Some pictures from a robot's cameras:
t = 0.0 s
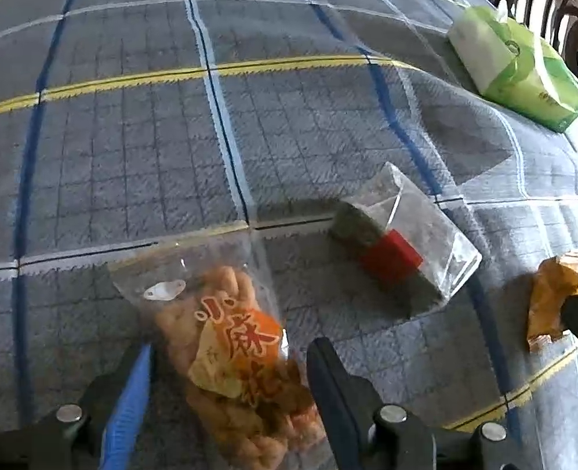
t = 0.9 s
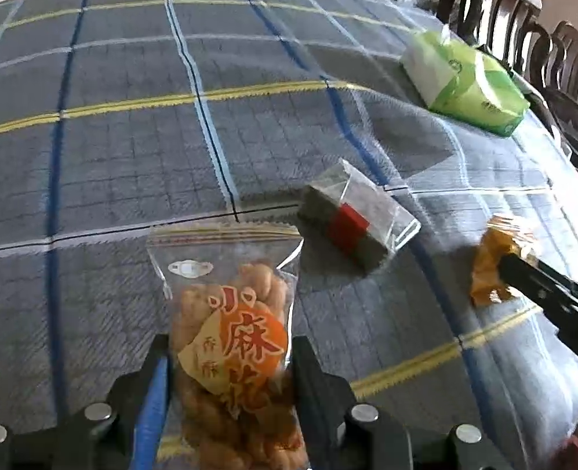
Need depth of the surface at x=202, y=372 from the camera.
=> ~9.4cm.
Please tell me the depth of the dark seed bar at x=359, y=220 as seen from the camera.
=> ~18.4cm.
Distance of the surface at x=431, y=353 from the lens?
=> ~18.1cm.
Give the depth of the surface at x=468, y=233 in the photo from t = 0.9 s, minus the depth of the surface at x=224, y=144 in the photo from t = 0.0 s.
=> 7.1cm.
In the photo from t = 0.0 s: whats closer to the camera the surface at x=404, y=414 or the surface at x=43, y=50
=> The surface at x=404, y=414.
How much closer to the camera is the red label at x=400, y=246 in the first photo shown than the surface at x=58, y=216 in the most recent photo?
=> 2.8cm.
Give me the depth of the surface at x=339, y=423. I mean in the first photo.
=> ~8.0cm.
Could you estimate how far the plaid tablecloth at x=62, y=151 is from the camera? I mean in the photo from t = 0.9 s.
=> ~18.8cm.
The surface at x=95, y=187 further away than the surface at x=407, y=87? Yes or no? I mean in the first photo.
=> No.
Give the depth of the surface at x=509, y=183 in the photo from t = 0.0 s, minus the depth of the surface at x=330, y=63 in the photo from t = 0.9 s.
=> -11.4cm.
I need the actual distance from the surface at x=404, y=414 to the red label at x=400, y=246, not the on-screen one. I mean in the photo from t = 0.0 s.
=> ~7.2cm.
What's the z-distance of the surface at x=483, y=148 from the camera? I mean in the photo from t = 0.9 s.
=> ~30.2cm.
